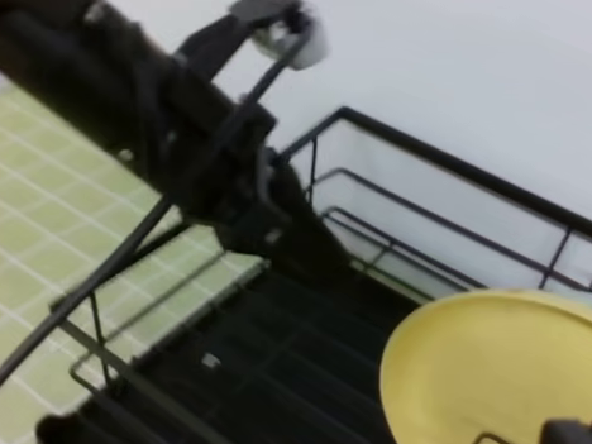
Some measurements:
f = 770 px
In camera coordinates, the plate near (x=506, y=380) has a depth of 436 mm.
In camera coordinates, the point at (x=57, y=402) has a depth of 525 mm.
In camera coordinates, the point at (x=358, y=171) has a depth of 663 mm.
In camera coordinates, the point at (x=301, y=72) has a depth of 641 mm.
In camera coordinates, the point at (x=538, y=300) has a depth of 392 mm.
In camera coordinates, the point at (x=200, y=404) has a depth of 524 mm.
